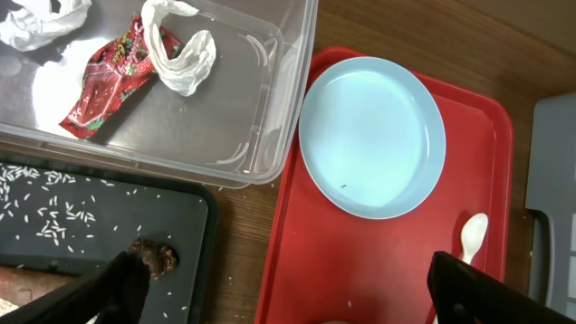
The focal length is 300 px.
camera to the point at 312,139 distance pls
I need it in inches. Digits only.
12.9

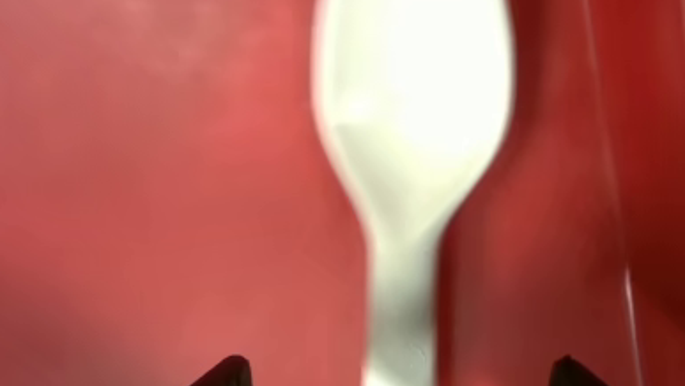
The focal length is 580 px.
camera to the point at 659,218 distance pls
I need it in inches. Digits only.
3.6

